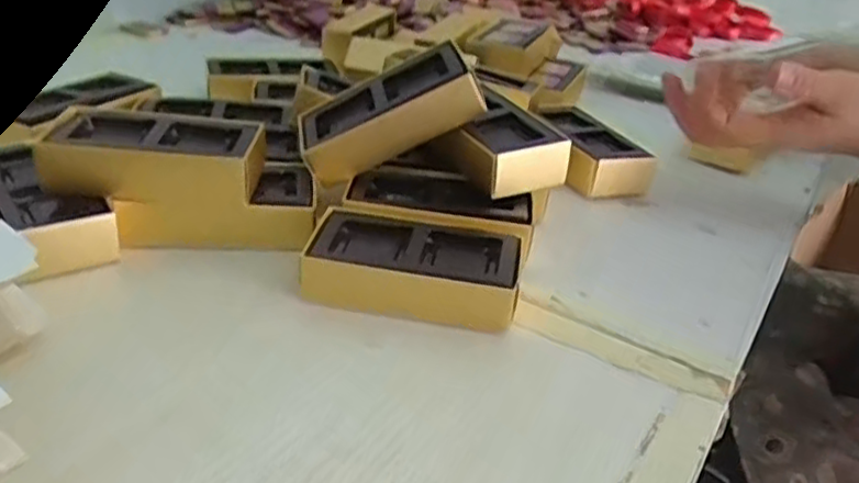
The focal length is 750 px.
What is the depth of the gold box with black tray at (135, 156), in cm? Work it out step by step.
Endpoints: (33, 146), (263, 167)
True span ≈ 13.3 cm
Apparent span = √((263 − 33)² + (167 − 146)²) = 231 px
Distance from the camera = focal length × true span ÷ apparent span = 750 × 13.3 ÷ 231 = 43.2 cm
